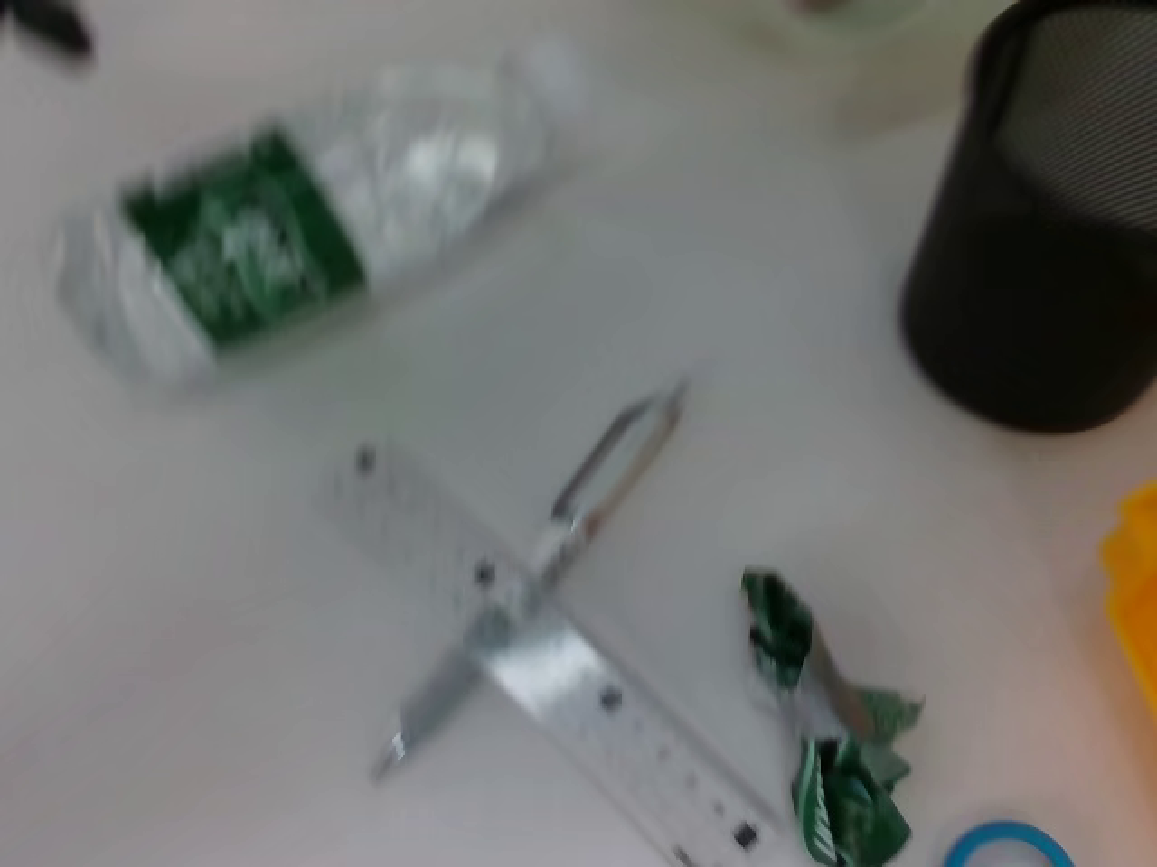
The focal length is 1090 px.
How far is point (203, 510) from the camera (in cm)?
33.6
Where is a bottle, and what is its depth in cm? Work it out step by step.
Position in the image: (344, 194)
Opposite edges: (77, 323), (544, 110)
Size in the image = √((544 - 77)² + (323 - 110)²) = 513 px
Physical size ≈ 15.8 cm
Depth = focal length × physical size / size in the image = 1090 × 15.8 / 513 = 33.6 cm
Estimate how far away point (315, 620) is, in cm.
31.8
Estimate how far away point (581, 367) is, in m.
0.354
